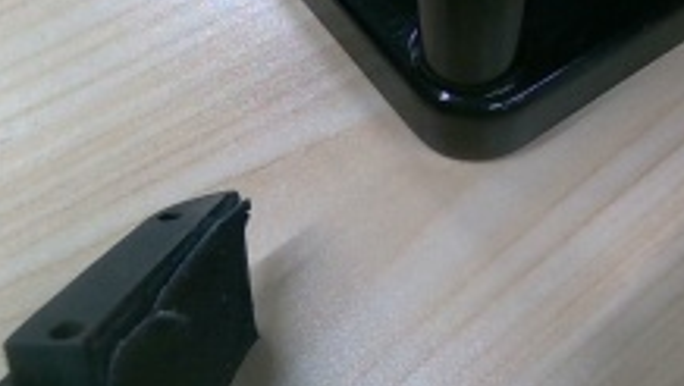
[request] Are the camera and the spot at (619,246) separated by more than 200 millimetres?
Options: Yes | No
[reply] No
[request] please estimate depth for the spot at (101,61)
Options: 134 millimetres | 279 millimetres | 93 millimetres | 194 millimetres
[reply] 134 millimetres
[request] Estimate how far from the lens the spot at (255,174) is.
Options: 118 millimetres | 57 millimetres
[reply] 118 millimetres
[request] Is it the case that the spot at (224,365) is closer to the camera than the spot at (575,174)?
Options: No | Yes
[reply] Yes
[request] Is the spot at (538,136) set back farther from the camera than the spot at (167,337)?
Options: Yes | No
[reply] Yes
[request] What distance is there between the spot at (224,365) and the spot at (538,136)?
Options: 120 millimetres | 63 millimetres
[reply] 63 millimetres
